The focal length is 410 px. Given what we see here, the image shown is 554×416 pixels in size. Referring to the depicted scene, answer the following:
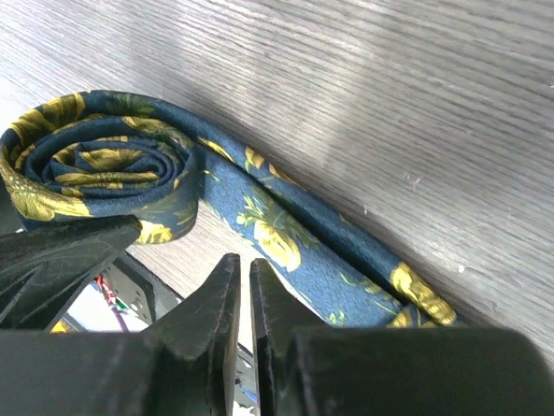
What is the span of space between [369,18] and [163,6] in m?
0.080

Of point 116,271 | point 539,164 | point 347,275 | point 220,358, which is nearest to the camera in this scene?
point 220,358

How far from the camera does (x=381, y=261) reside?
137 mm

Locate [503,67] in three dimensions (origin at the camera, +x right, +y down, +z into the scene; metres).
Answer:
(0.049, -0.031, 0.092)

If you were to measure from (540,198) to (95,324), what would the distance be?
1.821 ft

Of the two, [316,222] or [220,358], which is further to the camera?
[316,222]

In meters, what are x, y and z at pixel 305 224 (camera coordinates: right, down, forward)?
(0.010, 0.006, 0.148)

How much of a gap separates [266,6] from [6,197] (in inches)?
4.95

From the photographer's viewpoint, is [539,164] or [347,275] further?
[347,275]

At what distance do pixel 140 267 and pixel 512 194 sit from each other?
28.2 centimetres

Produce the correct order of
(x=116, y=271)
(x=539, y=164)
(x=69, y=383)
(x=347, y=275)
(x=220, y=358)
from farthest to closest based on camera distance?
(x=116, y=271), (x=347, y=275), (x=539, y=164), (x=220, y=358), (x=69, y=383)

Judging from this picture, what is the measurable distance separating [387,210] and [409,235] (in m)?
0.011

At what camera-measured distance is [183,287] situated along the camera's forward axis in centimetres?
29.3

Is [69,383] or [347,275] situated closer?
[69,383]

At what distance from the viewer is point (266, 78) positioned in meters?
0.134

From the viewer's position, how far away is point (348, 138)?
127mm

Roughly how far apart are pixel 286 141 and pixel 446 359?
11.7 cm

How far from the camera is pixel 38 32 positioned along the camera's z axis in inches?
8.33

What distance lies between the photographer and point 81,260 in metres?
0.144

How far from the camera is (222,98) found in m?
0.152

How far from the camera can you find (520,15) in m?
0.085

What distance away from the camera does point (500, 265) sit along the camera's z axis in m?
0.120

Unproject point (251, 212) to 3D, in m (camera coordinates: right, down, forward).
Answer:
(-0.010, 0.002, 0.152)
